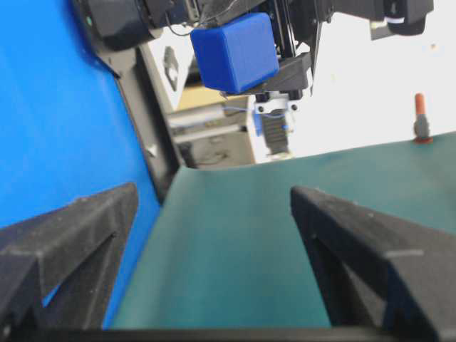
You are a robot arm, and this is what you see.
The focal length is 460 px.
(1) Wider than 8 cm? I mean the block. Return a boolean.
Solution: false
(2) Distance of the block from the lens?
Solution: 28.2 cm
